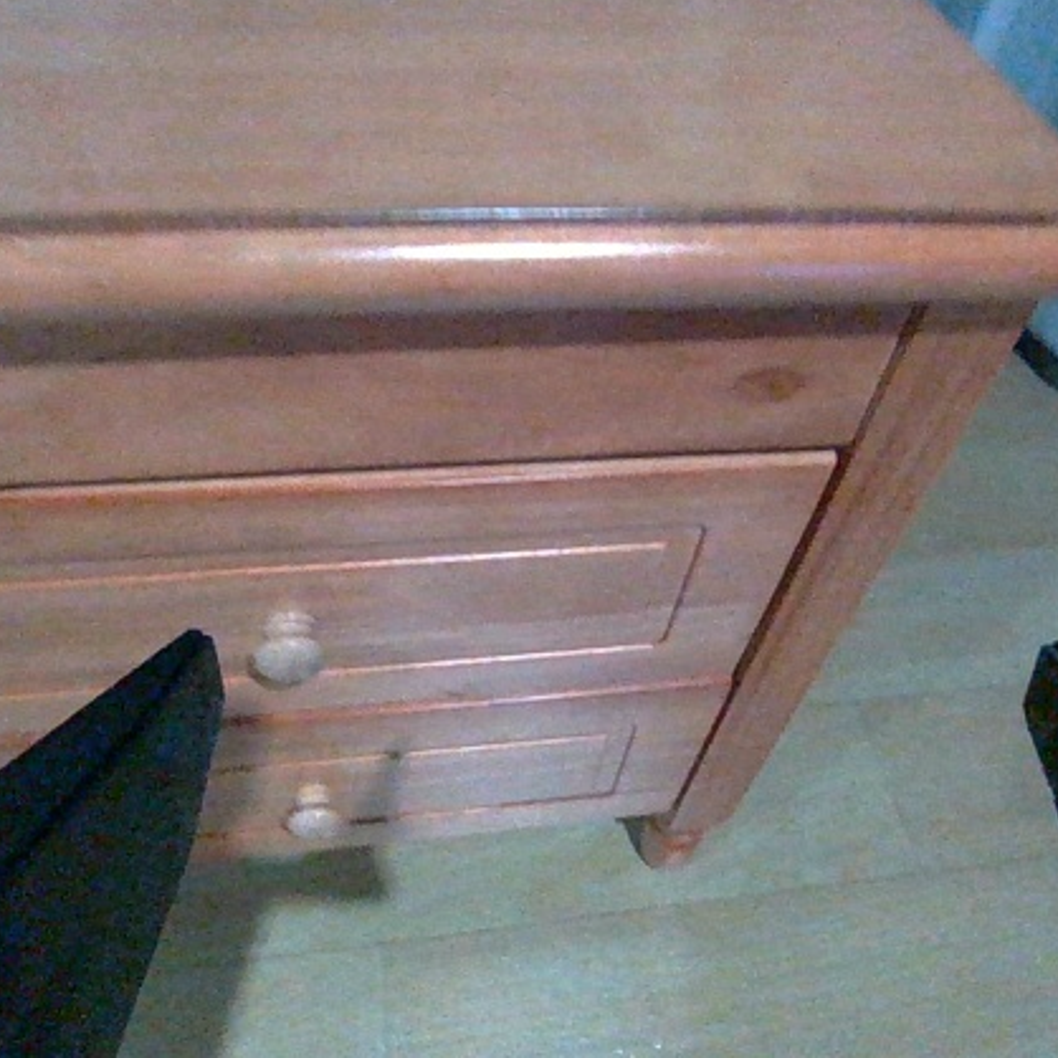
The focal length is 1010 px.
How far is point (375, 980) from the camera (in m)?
0.571
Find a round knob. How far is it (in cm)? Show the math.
Location: (287, 659)
Endpoints: (252, 655), (317, 642)
Size in pixels = √((317 − 252)² + (655 − 642)²) = 66 px
True size ≈ 2.3 cm
Depth = focal length × true size ÷ size in pixels = 1010 × 2.3 ÷ 66 = 35.2 cm
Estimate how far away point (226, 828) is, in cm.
49.5
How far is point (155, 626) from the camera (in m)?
0.340
